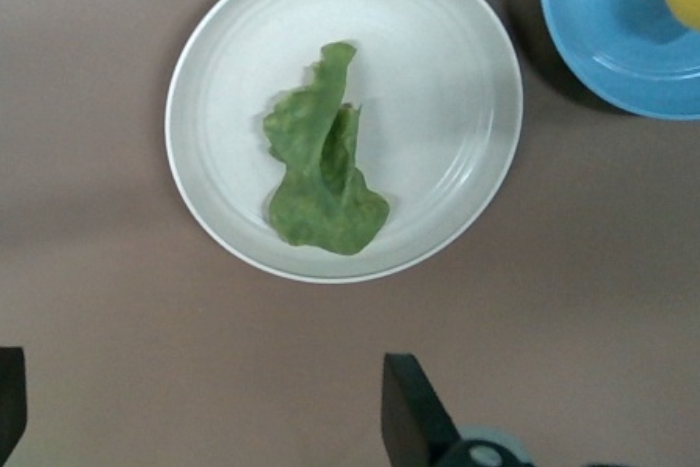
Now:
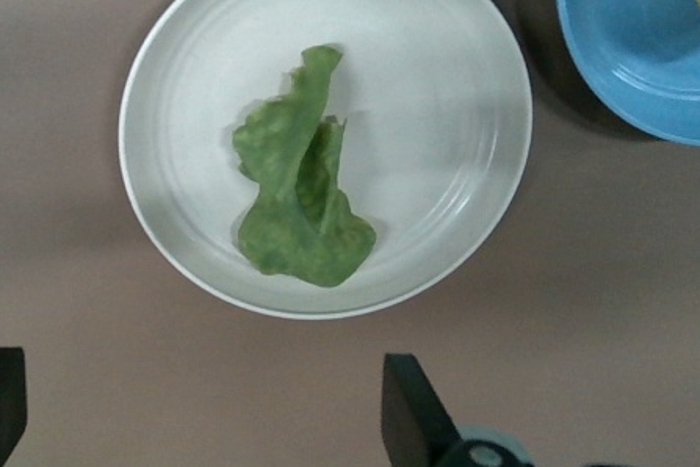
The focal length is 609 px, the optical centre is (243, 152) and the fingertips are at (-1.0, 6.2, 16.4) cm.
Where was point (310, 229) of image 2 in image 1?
[333, 200]
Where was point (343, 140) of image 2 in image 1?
[359, 123]
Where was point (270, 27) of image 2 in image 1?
[293, 27]
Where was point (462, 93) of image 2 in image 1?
[461, 80]
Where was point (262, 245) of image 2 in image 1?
[290, 217]
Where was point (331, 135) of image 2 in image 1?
[348, 119]
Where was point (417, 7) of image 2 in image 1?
[420, 6]
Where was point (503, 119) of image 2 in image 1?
[498, 104]
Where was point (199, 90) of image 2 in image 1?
[232, 83]
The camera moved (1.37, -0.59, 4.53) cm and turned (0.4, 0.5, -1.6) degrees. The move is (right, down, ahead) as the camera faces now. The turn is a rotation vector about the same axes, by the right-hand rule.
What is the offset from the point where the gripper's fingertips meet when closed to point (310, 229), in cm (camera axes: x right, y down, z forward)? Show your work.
In image 1: (333, 200)
Lens distortion: small
Without the rotation = (333, 200) rotated by (-0.4, -0.5, 1.6) degrees = (326, 207)
Shift in y = 207 − 229 = -22 px
Pixels from centre = 207 − 152 = 55 px
Depth = (focal length × move down − pixels from centre × move ahead) / shift = (609 × (-0.59) − 55 × 4.53) / (-22) = (-359.31 − 249.15) / (-22) = -608.46 / (-22) = 27.7 cm
Right of the camera = (x − centre x) × depth / focal length = (310 − 243) × 27.7 / 609 = 3.0 cm
Down from the camera = (y − centre y) × depth / focal length = (229 − 152) × 27.7 / 609 = 3.5 cm
Offset = (right, down, depth) − fingertips = (3.0, 3.5, 27.7) − (-1.0, 6.2, 16.4) = (4.0, -2.7, 11.3) cm
Would the fingertips close on that exact spot? no
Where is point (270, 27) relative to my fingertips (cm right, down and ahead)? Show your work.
In image 1: (293, 27)
Lens distortion: small
Without the rotation = (293, 27) rotated by (-0.4, -0.5, 1.6) degrees = (291, 33)
Shift in x = 291 − 270 = 21 px
Pixels from centre = 291 − 243 = 48 px
Depth = (focal length × move right − pixels from centre × move ahead) / shift = (609 × 1.37 − 48 × 4.53) / 21 = (834.33 − 217.44) / 21 = 616.89 / 21 = 29.4 cm
Right of the camera = (x − centre x) × depth / focal length = (270 − 243) × 29.4 / 609 = 1.3 cm
Down from the camera = (y − centre y) × depth / focal length = (27 − 152) × 29.4 / 609 = -6.0 cm
Offset = (right, down, depth) − fingertips = (1.3, -6.0, 29.4) − (-1.0, 6.2, 16.4) = (2.3, -12.2, 13.0) cm
Would the fingertips close on that exact spot? no
